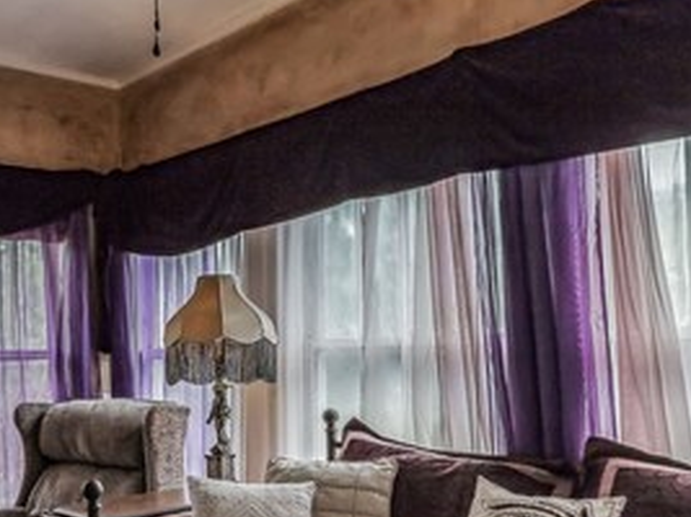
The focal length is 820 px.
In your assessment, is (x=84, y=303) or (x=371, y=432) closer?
(x=371, y=432)

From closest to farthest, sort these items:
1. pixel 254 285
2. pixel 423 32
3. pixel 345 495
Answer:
pixel 345 495 < pixel 423 32 < pixel 254 285

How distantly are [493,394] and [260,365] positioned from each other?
2.91 ft

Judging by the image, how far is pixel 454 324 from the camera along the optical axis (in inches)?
118

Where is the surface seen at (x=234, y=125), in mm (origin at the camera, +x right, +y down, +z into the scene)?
(-522, -599, 3830)

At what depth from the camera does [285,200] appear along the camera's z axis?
347 cm

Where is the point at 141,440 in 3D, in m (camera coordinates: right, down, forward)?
(-0.83, 0.75, 3.23)

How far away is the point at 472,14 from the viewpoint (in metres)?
3.02

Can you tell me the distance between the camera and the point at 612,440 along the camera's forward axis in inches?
102

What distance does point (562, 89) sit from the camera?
8.93ft

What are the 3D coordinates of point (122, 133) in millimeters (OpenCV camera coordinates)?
(-1214, -683, 4440)

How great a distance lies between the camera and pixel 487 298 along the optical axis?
2.91 m

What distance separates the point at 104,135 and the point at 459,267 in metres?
2.27

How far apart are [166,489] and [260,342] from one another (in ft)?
2.34

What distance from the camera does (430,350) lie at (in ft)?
10.1

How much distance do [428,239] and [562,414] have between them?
78cm

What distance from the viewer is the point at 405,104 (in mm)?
3089

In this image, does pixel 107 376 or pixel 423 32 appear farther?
pixel 107 376

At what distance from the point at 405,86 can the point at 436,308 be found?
0.79 meters

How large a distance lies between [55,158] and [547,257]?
8.33 feet

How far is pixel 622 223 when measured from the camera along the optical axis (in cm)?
270

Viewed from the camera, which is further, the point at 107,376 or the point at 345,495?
the point at 107,376

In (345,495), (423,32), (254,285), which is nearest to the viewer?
(345,495)
